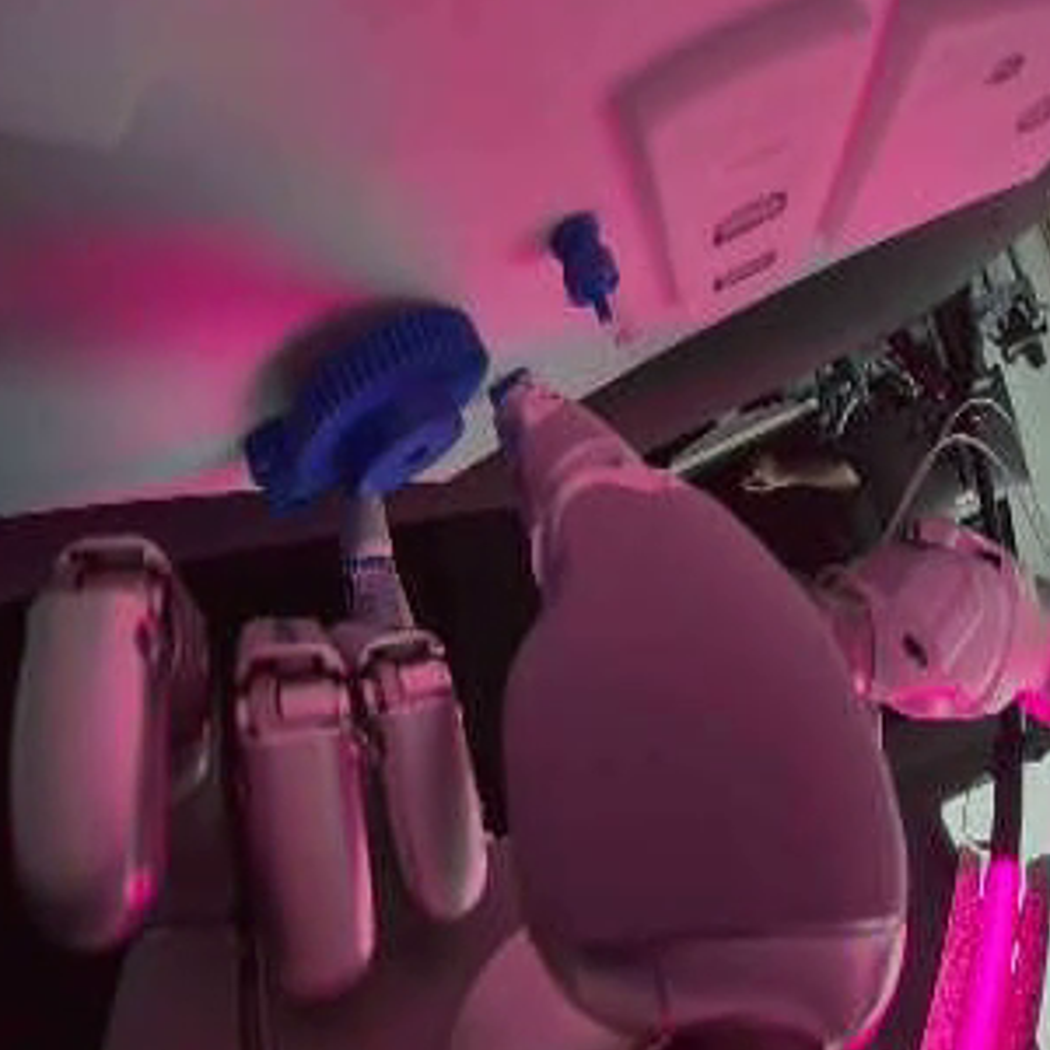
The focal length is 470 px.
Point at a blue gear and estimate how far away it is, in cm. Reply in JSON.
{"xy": [383, 407], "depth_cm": 12.1}
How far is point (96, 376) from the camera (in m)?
0.076
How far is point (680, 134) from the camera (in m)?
0.074
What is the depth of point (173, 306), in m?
0.073
